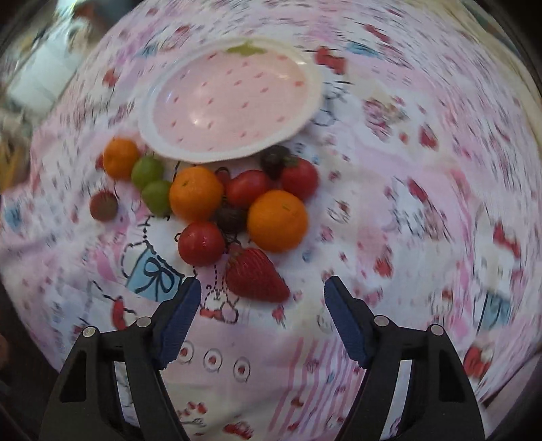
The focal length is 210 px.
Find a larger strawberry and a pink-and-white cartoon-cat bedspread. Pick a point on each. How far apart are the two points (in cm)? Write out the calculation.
Larger strawberry: at (253, 277), depth ≈ 13.0 cm
Pink-and-white cartoon-cat bedspread: at (424, 210), depth ≈ 13.8 cm
Difference in the image plane ≈ 15.1 cm
Depth difference = 13.8 - 13.0 = 0.8 cm
Distance = sqrt(difference in the image plane^2 + depth difference^2) = sqrt(15.1^2 + 0.8^2) = 15.1 cm
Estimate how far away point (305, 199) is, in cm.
16.2
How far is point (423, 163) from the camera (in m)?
0.155
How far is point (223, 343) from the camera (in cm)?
13.4
